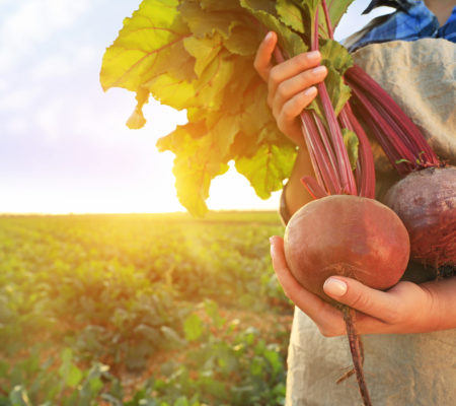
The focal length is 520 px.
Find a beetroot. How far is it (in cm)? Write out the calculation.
Location: (346, 243)
Opposite edges: (285, 241), (408, 245)
Apparent span = sqrt((408 - 285)**2 + (245 - 241)**2) = 123 px
True span ~ 10.5 cm
Distance from the camera = focal length * true span / apparent span = 520 * 10.5 / 123 = 44.4 cm
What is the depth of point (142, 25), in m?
0.57
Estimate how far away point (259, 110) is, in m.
0.60
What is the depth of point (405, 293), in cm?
44.2
